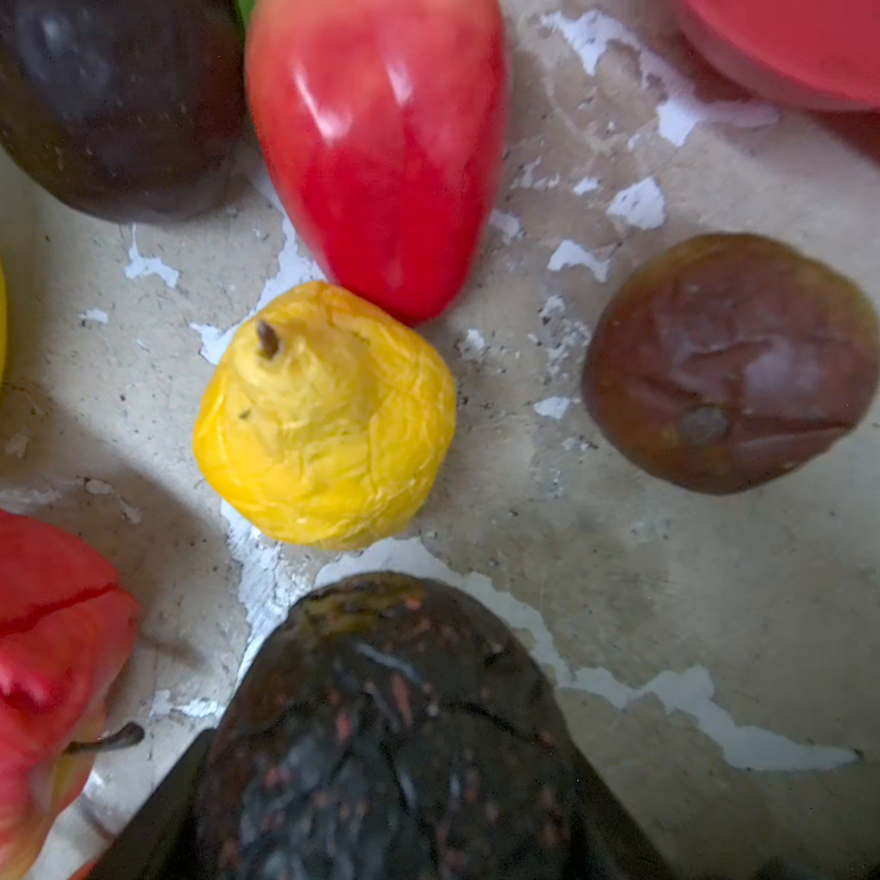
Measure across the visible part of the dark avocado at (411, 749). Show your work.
Actual size ≈ 5.2 cm
Edge pixels: (211, 749), (574, 749)
Apparent size = 574 - 211 = 363 px
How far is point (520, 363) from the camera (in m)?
0.143
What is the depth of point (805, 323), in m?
0.094
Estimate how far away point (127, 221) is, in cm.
13.0
